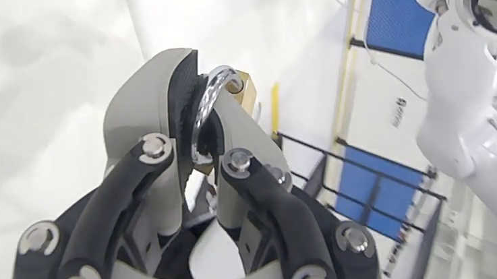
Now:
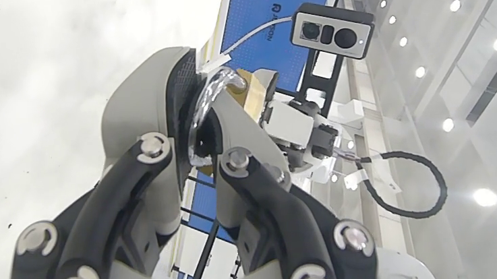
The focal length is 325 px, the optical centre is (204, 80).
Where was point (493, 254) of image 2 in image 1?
out of view
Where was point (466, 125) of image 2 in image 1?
out of view
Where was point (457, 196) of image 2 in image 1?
out of view
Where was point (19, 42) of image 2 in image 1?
out of view
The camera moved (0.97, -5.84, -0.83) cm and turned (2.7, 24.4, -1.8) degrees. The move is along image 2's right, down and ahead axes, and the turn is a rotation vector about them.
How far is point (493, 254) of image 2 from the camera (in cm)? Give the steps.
Same point in image 1: out of view, so can't triangulate
Depth by eye ≈ 383.5 cm
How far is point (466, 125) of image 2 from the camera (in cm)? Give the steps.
Same point in image 1: out of view, so can't triangulate
Depth by eye ≈ 479.1 cm
